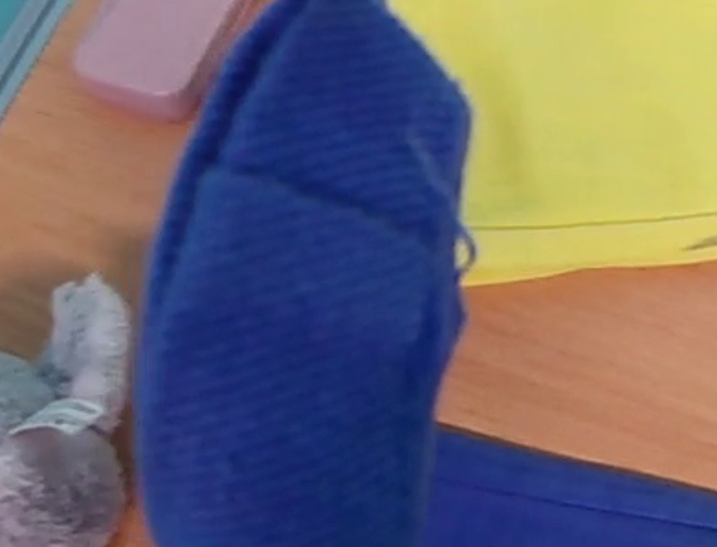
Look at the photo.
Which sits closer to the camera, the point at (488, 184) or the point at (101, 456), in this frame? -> point at (101, 456)
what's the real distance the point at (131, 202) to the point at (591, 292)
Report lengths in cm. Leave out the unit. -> 22.6
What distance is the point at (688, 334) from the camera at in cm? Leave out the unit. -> 34.6
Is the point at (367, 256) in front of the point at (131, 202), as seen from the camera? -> yes
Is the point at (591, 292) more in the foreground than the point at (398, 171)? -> no
